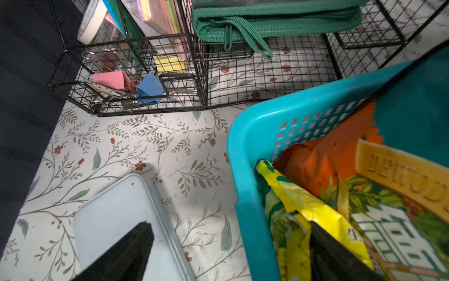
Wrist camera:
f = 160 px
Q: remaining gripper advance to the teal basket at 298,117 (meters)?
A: 0.07
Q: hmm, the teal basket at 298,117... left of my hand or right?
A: right
